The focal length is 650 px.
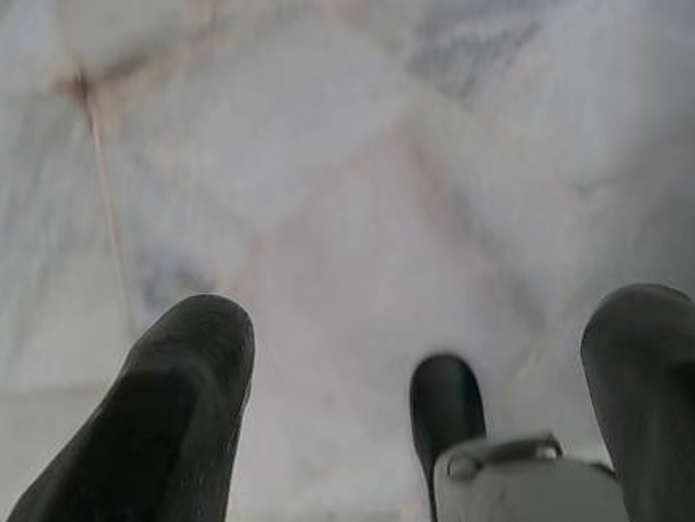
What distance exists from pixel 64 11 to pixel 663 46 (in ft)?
2.00

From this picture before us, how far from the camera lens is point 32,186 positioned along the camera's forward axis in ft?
2.24

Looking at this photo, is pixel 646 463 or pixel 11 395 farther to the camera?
pixel 11 395

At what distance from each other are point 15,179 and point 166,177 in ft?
0.52

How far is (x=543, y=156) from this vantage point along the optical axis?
0.64m

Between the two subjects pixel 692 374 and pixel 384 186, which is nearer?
pixel 692 374

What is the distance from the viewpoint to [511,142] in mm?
641

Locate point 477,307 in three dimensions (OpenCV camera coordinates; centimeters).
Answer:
(12.8, 4.7, 63.1)

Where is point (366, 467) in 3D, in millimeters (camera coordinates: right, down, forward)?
(19, 202, 623)

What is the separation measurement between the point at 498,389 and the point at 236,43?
43.5 centimetres

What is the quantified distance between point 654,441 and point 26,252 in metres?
0.70

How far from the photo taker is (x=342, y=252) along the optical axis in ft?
2.12

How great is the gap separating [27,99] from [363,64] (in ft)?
1.14

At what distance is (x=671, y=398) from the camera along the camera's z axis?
0.07 meters

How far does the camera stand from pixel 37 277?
67.3cm

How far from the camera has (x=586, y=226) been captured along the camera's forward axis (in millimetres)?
631

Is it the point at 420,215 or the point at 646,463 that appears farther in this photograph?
the point at 420,215

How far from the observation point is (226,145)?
2.185ft

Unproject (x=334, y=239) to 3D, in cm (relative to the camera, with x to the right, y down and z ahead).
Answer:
(-1.2, -2.1, 64.9)

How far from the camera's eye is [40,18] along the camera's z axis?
69.5 cm

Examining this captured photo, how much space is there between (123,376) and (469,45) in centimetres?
63.5
